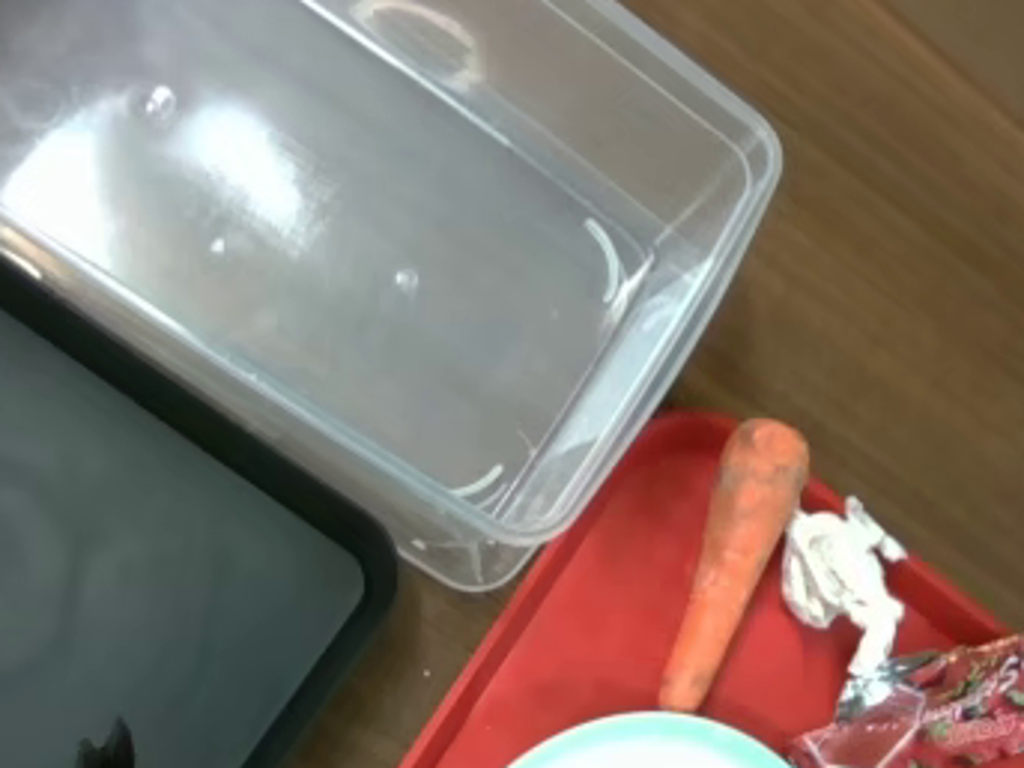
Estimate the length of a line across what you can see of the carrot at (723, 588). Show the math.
Real span ~ 12.2 cm
Opposite edges: (683, 710), (778, 424)
Span in the image = sqrt((778 - 683)**2 + (710 - 424)**2) = 301 px
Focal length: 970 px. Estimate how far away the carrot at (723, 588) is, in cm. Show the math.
Distance from the camera = focal length * real span / span in the image = 970 * 12.2 / 301 = 39.3 cm
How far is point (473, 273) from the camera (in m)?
0.414
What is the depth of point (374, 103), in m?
0.414
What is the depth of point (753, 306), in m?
0.459
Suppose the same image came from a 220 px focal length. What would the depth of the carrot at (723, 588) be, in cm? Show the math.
Distance from the camera = focal length * real span / span in the image = 220 * 12.2 / 301 = 8.9 cm
